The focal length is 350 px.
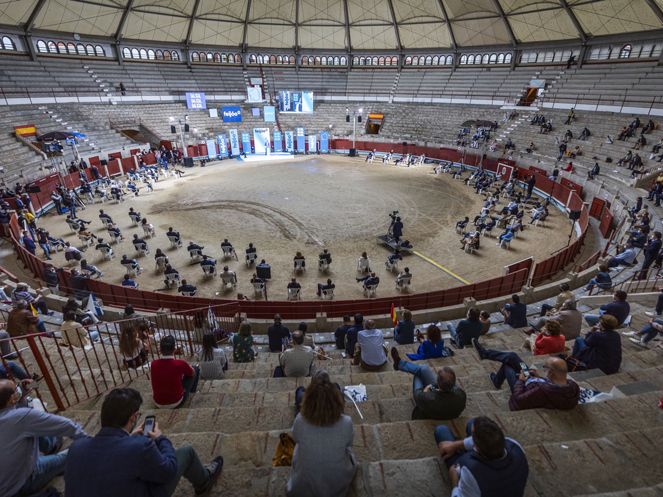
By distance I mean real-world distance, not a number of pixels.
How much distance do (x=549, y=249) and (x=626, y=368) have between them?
475 inches

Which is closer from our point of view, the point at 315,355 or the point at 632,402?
the point at 632,402

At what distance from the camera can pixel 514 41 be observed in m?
40.8

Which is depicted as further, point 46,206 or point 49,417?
point 46,206

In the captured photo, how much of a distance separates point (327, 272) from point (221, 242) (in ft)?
20.5

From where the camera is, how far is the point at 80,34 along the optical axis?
36.8m

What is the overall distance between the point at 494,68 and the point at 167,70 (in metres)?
40.8

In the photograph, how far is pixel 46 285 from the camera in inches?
494

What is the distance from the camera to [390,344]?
9.22 metres

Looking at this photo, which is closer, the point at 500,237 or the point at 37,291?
the point at 37,291

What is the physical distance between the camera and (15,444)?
9.68 ft

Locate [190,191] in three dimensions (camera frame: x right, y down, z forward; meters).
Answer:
(-10.65, -4.30, 26.04)

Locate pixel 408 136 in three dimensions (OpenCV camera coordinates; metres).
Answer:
(9.03, -13.28, 41.90)

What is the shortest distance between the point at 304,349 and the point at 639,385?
5.09 metres

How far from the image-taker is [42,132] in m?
27.6

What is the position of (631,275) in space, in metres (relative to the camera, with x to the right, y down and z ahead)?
(9.80, 0.88, 11.84)

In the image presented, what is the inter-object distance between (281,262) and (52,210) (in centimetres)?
1733

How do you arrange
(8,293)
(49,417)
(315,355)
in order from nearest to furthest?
(49,417)
(315,355)
(8,293)

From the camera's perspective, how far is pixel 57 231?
1865cm

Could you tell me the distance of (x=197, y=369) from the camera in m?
5.53

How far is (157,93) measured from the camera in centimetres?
4124

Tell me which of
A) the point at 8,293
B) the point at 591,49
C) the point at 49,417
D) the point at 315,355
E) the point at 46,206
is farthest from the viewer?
the point at 591,49

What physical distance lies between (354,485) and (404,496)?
476 millimetres
